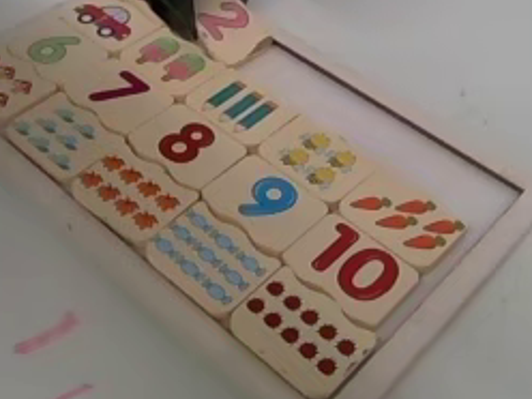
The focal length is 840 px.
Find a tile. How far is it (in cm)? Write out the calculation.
Pixel: (288, 322)
Edges: (253, 297), (351, 374)
Span in the image = √((351 − 253)² + (374 − 297)²) = 125 px
Real span ≈ 3.5 cm
Depth = focal length × real span / span in the image = 840 × 3.5 / 125 = 23.5 cm
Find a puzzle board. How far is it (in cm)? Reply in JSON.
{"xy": [307, 230], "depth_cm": 27.1}
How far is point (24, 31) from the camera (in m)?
0.34
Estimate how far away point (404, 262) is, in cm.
26.2
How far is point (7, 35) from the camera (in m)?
0.34
